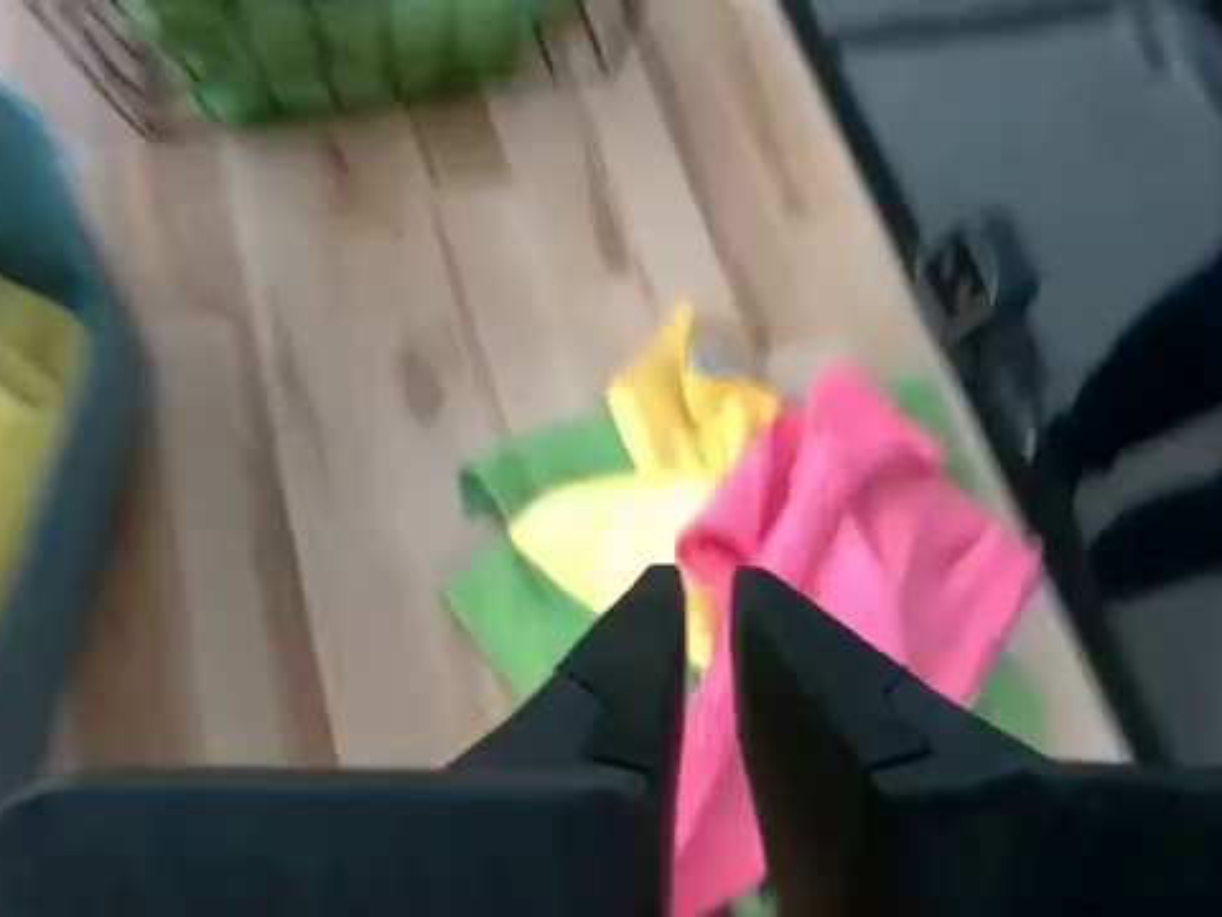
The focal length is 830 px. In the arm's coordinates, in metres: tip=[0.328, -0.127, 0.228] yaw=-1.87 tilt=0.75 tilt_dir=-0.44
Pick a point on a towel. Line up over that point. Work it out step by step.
Towel: pixel (841, 510)
Spot straight below the gripper: (593, 739)
Error right in the image: about 0.084 m
Error up in the image: about 0.075 m
Image right, in the arm's axes = (cos(yaw), sin(yaw)) = (cos(-1.87), sin(-1.87)) = (-0.295, -0.956)
Image up, in the arm's axes = (-sin(yaw), cos(yaw)) = (0.956, -0.295)
Move = error right * image right + error up * image up = 0.084 * (-0.295, -0.956) + 0.075 * (0.956, -0.295) = (0.047, -0.102) m
New position = tip + move = (0.328, -0.127) + (0.047, -0.102) = (0.375, -0.229) m
Length of the move = sqrt(0.047^2 + (-0.102)^2) = 0.112 m
Lined up before the move (within 0.02 m)? 0.112 >= 0.02, so no
